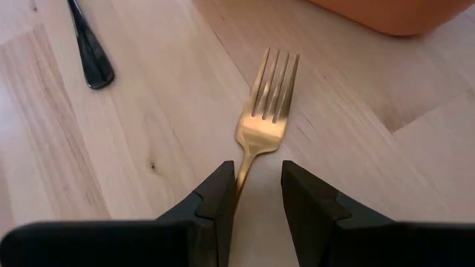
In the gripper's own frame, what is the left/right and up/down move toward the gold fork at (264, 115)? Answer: Right: 0.004 metres / up: 0.022 metres
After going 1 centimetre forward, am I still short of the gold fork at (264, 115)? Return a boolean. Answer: True
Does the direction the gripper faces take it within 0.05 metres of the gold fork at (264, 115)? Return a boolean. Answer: True
